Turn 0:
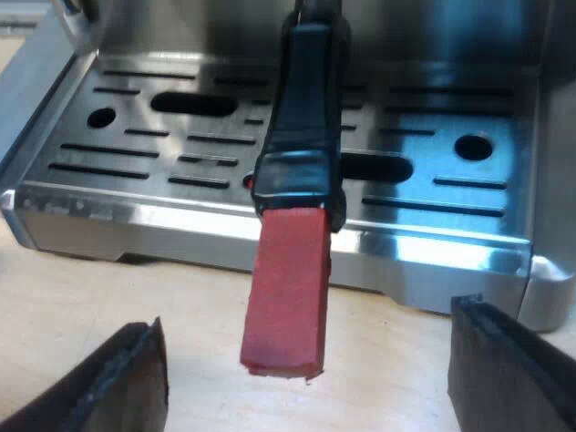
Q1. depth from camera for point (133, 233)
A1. That's 30.7 cm.

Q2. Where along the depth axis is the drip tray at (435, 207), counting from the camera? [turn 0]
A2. About 27.1 cm from the camera.

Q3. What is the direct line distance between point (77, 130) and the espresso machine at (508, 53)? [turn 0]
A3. They're about 25.6 cm apart.

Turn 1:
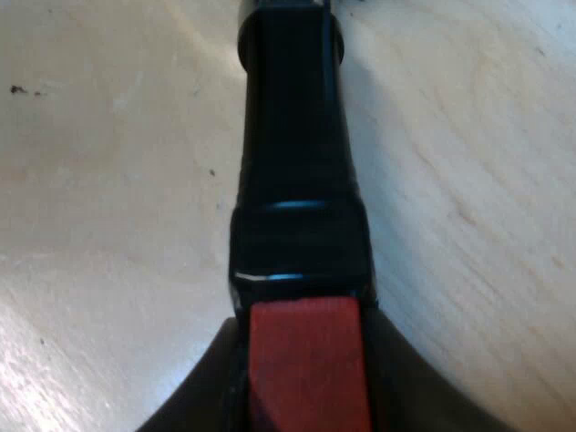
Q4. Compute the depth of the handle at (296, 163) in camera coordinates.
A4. It's about 10.8 cm away.

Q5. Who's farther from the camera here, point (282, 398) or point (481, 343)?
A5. Point (481, 343) is farther.

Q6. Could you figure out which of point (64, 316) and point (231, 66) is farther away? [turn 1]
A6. Looks like point (231, 66).

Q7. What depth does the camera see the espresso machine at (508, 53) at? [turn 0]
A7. Maybe 31.0 cm.

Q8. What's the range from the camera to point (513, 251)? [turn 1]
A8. It's roughly 15.2 cm from the lens.

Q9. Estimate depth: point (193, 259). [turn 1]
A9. 14.8 cm from the camera.

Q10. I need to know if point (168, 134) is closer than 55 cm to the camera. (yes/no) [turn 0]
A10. Yes.

